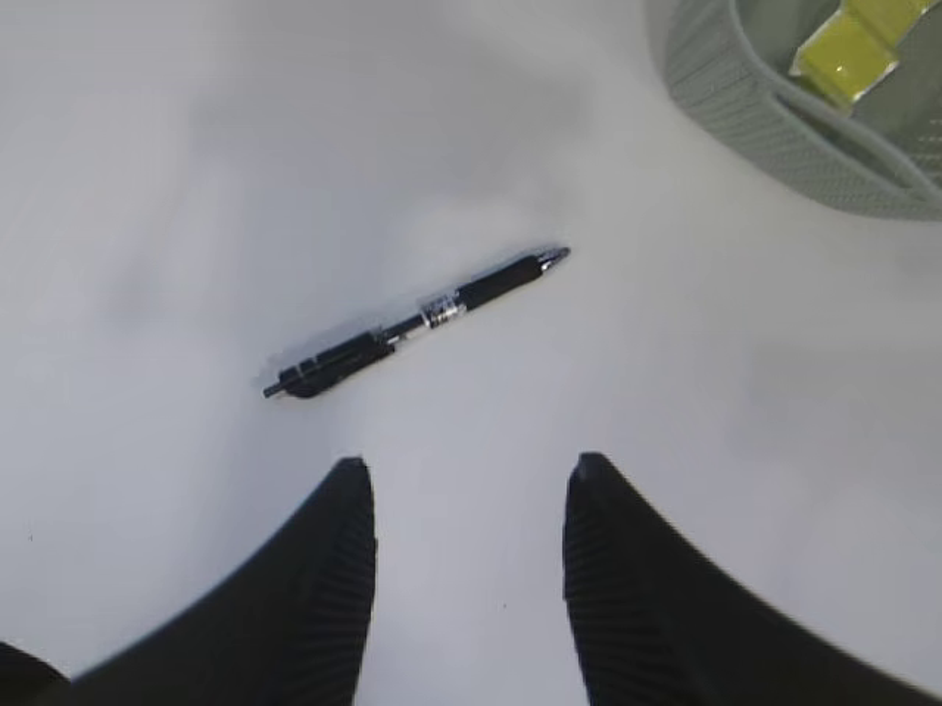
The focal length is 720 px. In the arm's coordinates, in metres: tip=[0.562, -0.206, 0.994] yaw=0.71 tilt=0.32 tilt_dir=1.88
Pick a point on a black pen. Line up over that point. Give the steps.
Black pen: pixel (328, 368)
Spot straight below the gripper: (400, 325)
Offset right in the picture ≈ -0.031 m
Offset up in the picture ≈ -0.017 m
Picture right, in the arm's axes = (cos(yaw), sin(yaw)) = (cos(0.71), sin(0.71)) = (0.758, 0.652)
Picture up, in the arm's axes = (-sin(yaw), cos(yaw)) = (-0.652, 0.758)
Move = offset right × picture right + offset up × picture up = -0.031 × (0.758, 0.652) + (-0.017) × (-0.652, 0.758) = (-0.012, -0.033) m
Target = tip + move = (0.562, -0.206) + (-0.012, -0.033) = (0.550, -0.239) m
Distance to move = √((-0.012)² + (-0.033)²) = 0.035 m
Lined up before moving (within 0.02 m)? 0.035 ≥ 0.02, so no
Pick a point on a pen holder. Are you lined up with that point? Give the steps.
Pen holder: pixel (727, 66)
Spot straight below the gripper: (400, 325)
Offset right in the picture ≈ 0.115 m
Offset up in the picture ≈ 0.099 m
Picture right, in the arm's axes = (cos(yaw), sin(yaw)) = (cos(0.71), sin(0.71)) = (0.758, 0.652)
Picture up, in the arm's axes = (-sin(yaw), cos(yaw)) = (-0.652, 0.758)
Move = offset right × picture right + offset up × picture up = 0.115 × (0.758, 0.652) + 0.099 × (-0.652, 0.758) = (0.023, 0.150) m
Target = tip + move = (0.562, -0.206) + (0.023, 0.150) = (0.585, -0.056) m
Distance to move = √(0.023² + 0.150²) = 0.152 m
Lined up (within 0.02 m)? 0.152 ≥ 0.02, so no
